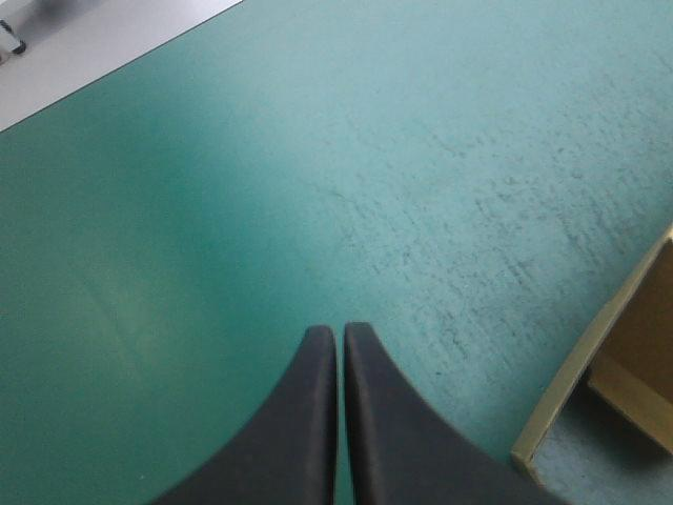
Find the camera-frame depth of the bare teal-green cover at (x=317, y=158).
About 18.6 in from the camera.
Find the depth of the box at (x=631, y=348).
About 13.1 in from the camera.
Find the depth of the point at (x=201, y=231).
About 18.2 in from the camera.
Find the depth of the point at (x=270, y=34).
About 21.3 in from the camera.
